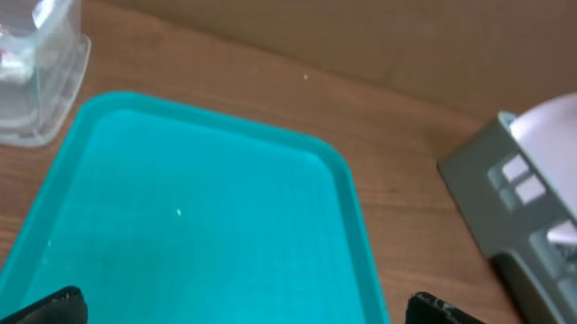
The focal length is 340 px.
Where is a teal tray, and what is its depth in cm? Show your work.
Position in the image: (195, 220)
Opposite edges: (21, 232), (364, 232)
Apparent span = 364 - 21 = 343 px
Actual span: about 30.2 cm
Distance = focal length * actual span / apparent span = 340 * 30.2 / 343 = 29.9 cm
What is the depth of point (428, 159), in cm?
50.6
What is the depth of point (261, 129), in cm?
39.9
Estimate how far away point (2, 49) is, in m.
0.227
